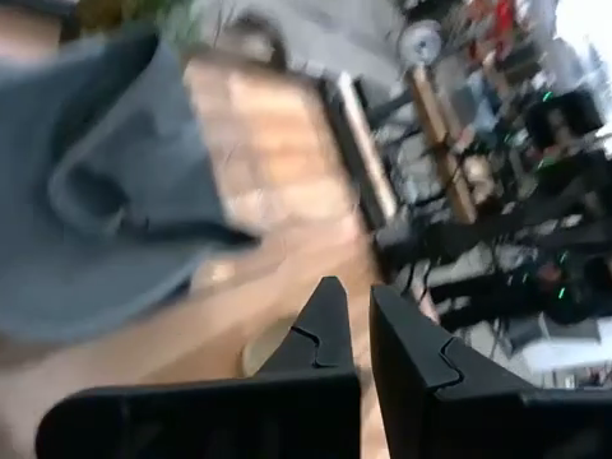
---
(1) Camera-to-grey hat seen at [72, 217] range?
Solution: Roughly 277 mm
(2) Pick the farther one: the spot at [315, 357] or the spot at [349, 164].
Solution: The spot at [349, 164]
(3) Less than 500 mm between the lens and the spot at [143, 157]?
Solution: Yep
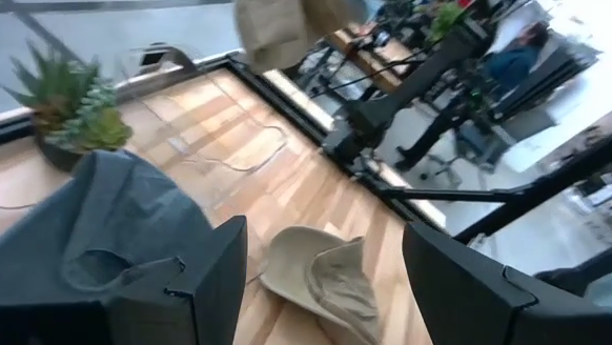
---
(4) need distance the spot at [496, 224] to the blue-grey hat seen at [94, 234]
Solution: Roughly 803 mm
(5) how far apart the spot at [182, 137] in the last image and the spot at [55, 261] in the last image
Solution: Roughly 338 mm
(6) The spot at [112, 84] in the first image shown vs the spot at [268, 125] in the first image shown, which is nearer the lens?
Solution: The spot at [112, 84] in the first image shown
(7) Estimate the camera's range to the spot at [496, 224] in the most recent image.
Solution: Roughly 791 mm
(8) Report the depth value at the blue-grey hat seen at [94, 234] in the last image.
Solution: Roughly 331 mm
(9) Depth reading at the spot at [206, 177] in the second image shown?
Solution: Roughly 576 mm
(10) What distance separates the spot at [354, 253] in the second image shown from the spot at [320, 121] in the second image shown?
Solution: Roughly 451 mm
